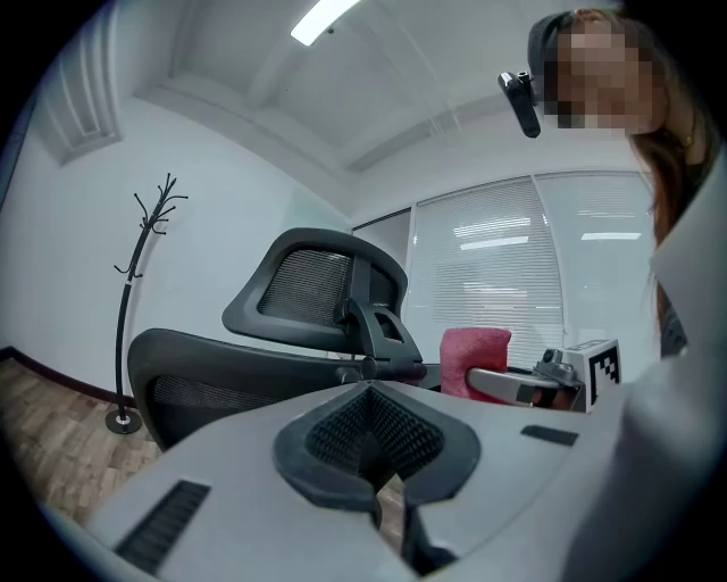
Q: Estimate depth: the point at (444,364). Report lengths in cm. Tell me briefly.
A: Relative to the camera, the point at (444,364) sits at a depth of 19.6cm.
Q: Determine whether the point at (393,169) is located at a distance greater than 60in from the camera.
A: yes
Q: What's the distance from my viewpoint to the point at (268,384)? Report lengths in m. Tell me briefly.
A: Looking through the camera, the point at (268,384) is about 0.129m away.
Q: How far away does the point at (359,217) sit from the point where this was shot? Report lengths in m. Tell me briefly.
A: The point at (359,217) has a depth from the camera of 2.164m.
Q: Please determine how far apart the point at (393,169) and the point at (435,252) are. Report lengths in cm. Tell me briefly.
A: A string stretched from the point at (393,169) to the point at (435,252) would measure 151.0cm.
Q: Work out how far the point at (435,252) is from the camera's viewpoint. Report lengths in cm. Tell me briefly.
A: The camera sees the point at (435,252) at a depth of 135.5cm.
